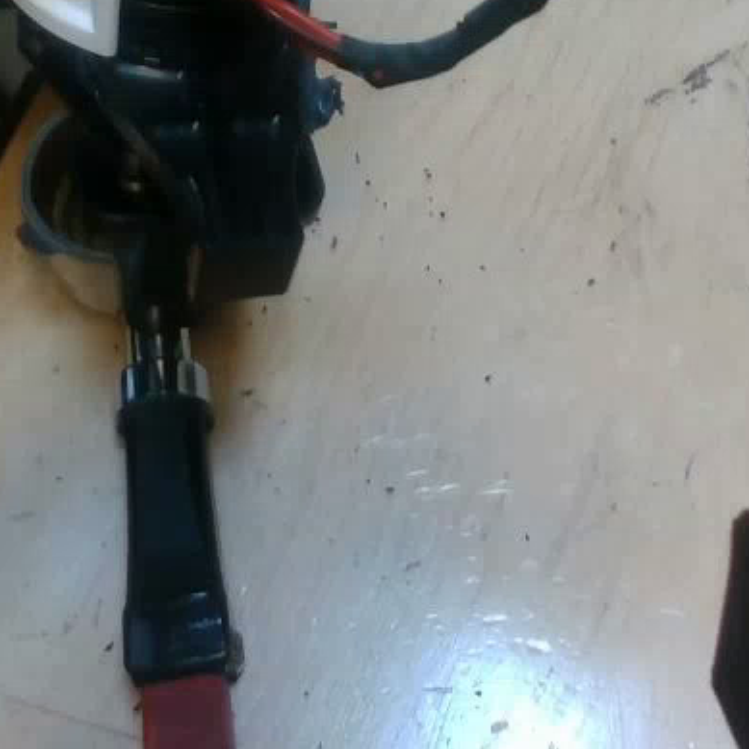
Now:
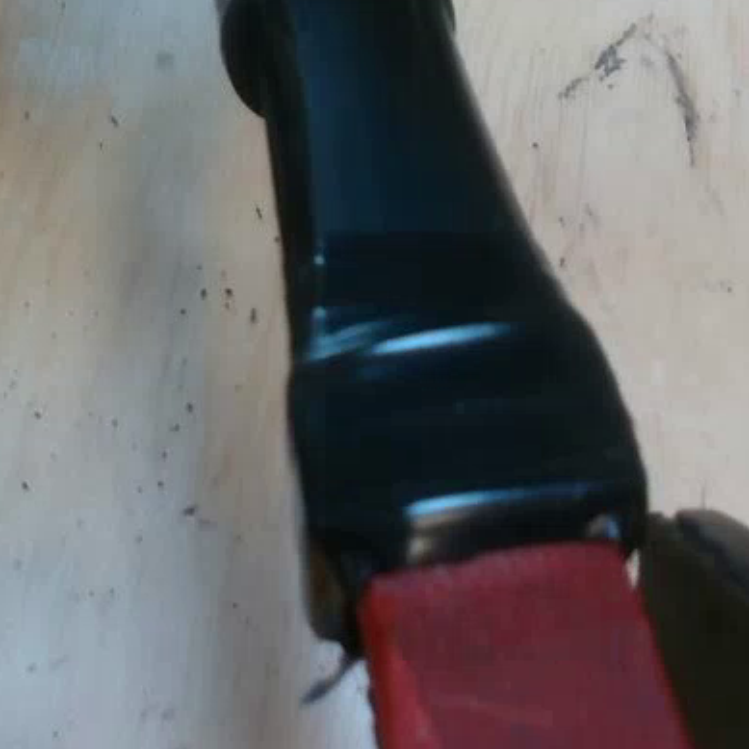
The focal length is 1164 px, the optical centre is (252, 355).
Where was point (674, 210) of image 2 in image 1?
[725, 219]
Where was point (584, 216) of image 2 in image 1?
[642, 210]
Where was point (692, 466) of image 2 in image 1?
[687, 438]
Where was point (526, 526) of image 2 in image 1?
moved
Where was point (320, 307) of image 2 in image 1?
moved
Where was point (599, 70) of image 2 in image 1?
[687, 85]
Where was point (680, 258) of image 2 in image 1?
[720, 261]
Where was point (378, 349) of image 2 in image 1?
moved
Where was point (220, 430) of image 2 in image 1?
[286, 332]
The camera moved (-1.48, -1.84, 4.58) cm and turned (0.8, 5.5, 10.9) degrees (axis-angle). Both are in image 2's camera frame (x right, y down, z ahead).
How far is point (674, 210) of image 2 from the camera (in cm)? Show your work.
Match in image 1: (725, 219)
Lens distortion: small
Without the rotation = (725, 219) rotated by (-0.8, -5.5, -10.9) degrees = (568, 166)
Disparity in x = 568 - 674 = -106 px
Pixels from centre = 568 - 252 = 316 px
Depth = (focal length * move right - pixels from centre * move ahead) / disparity = (1164 * (-1.48) - 316 * 4.58) / (-106) = (-1722.72 - 1447.28) / (-106) = -3170 / (-106) = 29.9 cm
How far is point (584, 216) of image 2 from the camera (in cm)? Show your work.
Match in image 1: (642, 210)
Lens distortion: small
Without the rotation = (642, 210) rotated by (-0.8, -5.5, -10.9) degrees = (490, 171)
Disparity in x = 490 - 584 = -94 px
Pixels from centre = 490 - 252 = 238 px
Depth = (focal length * move right - pixels from centre * move ahead) / disparity = (1164 * (-1.48) - 238 * 4.58) / (-94) = (-1722.72 - 1090.04) / (-94) = -2812.76 / (-94) = 29.9 cm
